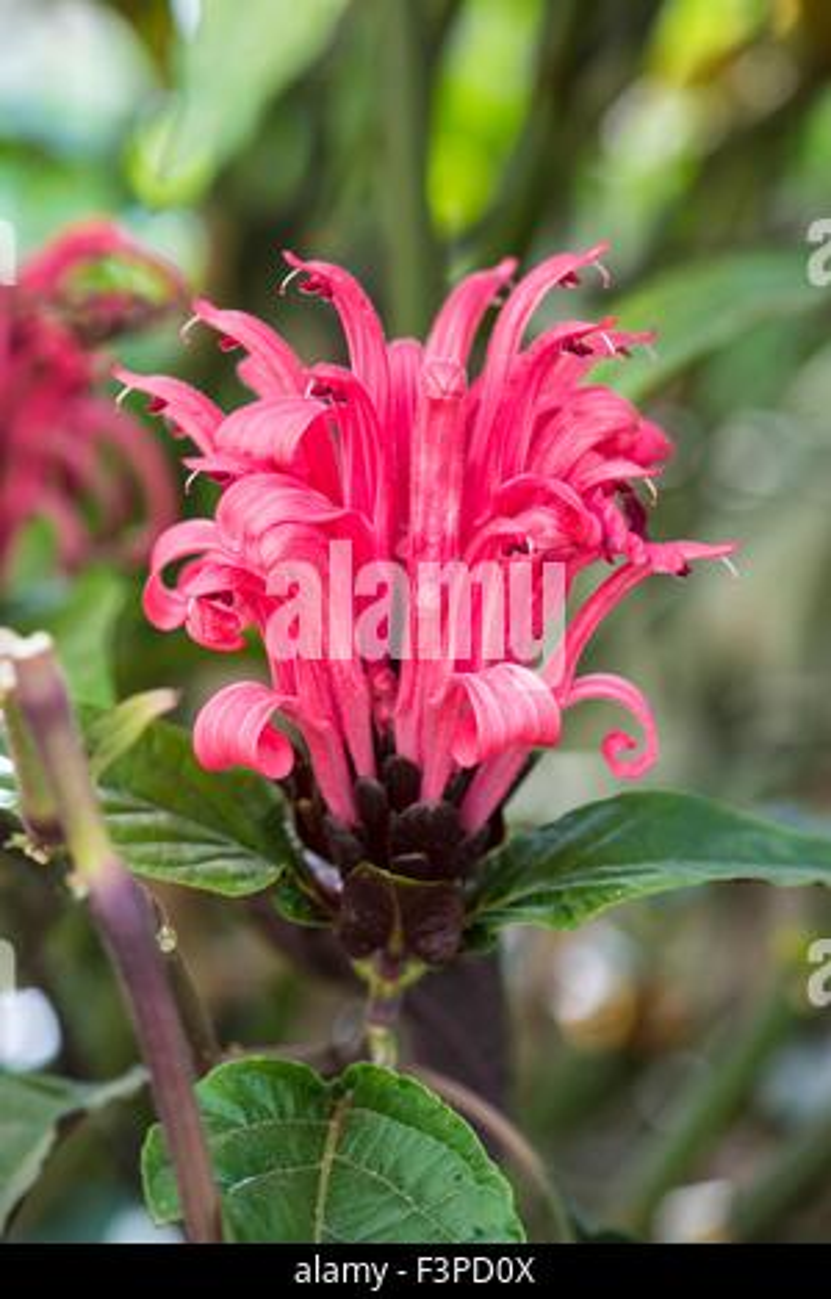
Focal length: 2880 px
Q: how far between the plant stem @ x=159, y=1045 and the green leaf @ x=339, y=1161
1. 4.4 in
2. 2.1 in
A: 2.
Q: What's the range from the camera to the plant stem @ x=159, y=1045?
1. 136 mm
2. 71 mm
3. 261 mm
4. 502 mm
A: 3.
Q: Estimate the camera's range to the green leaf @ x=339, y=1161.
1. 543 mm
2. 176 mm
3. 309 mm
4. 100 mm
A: 3.
